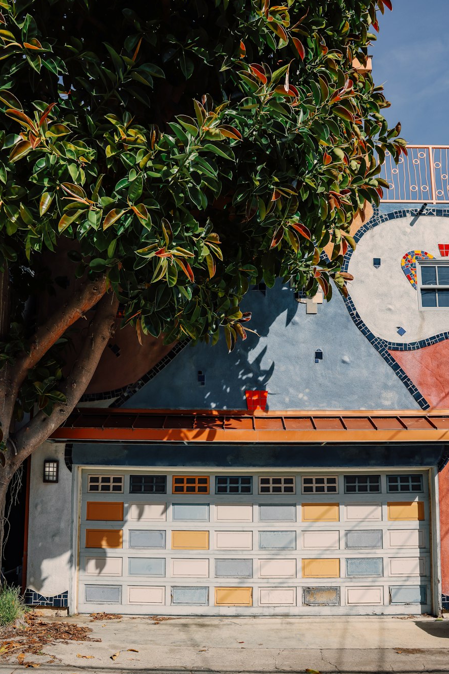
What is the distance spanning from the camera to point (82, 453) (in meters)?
9.64

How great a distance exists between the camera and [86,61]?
19.3 ft

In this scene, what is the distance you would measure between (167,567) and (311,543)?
2.28 metres

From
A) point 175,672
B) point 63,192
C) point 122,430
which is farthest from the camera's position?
point 122,430

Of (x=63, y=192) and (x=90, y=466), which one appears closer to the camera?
(x=63, y=192)

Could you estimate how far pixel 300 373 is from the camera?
1006 centimetres

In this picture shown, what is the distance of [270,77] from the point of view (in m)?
5.98

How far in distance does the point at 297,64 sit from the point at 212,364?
4.81 metres

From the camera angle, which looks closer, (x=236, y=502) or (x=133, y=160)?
(x=133, y=160)

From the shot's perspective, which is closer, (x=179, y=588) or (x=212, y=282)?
(x=212, y=282)

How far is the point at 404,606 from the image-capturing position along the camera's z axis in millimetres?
9567

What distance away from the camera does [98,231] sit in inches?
214

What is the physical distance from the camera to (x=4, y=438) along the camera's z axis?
25.9ft

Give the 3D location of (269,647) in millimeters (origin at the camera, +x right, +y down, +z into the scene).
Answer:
(571, 3969, 7868)

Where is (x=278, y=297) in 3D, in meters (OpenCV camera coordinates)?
(0.90, -0.66, 10.31)

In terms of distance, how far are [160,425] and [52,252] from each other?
3278 mm

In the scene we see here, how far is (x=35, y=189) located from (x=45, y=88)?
146cm

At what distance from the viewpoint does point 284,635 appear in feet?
27.8

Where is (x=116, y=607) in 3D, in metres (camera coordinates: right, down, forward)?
(-1.66, 4.17, 9.51)

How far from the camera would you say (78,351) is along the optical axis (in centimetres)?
947

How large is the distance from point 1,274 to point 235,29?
13.4 feet

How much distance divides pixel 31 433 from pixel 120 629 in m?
3.06

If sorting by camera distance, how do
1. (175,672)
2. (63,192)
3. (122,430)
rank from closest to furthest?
(63,192), (175,672), (122,430)
